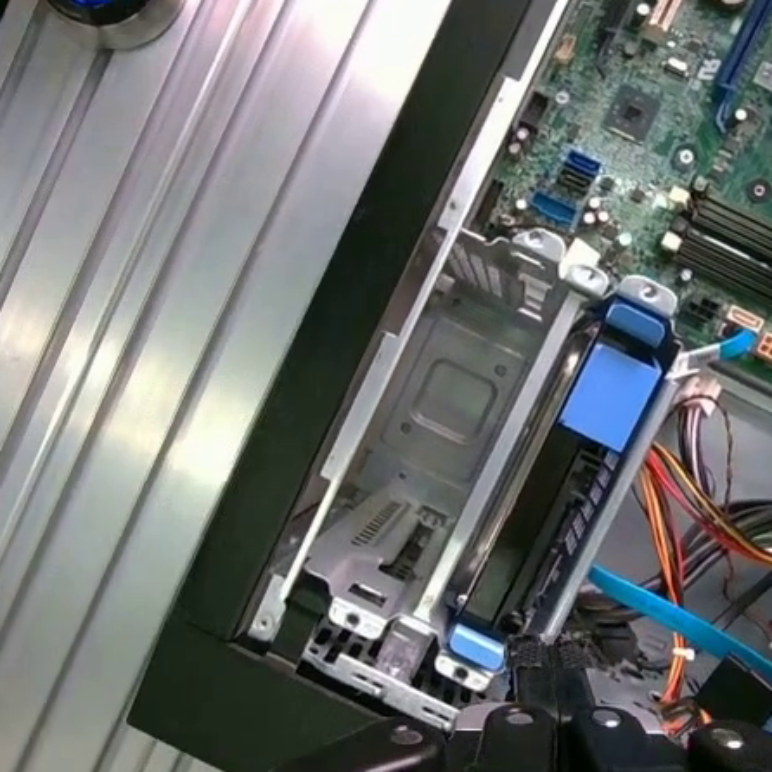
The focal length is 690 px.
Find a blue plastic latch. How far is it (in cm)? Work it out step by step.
Pixel: (606, 402)
Edges: (590, 438), (629, 357)
Size in the image = √((629 - 590)² + (438 - 357)²) = 90 px
Physical size ≈ 2.6 cm
Distance = focal length · physical size / size in the image = 690 · 2.6 / 90 = 19.9 cm
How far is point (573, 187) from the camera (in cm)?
32.4
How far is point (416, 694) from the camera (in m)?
0.192
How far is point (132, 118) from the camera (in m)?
0.355
